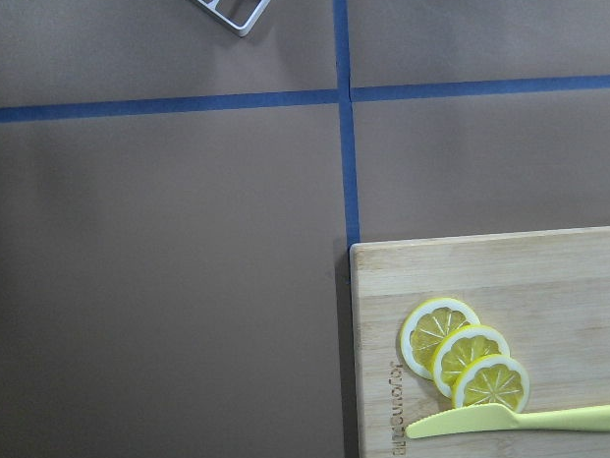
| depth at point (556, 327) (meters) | 0.333 |
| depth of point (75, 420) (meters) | 0.324 |
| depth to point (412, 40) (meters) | 0.326 |
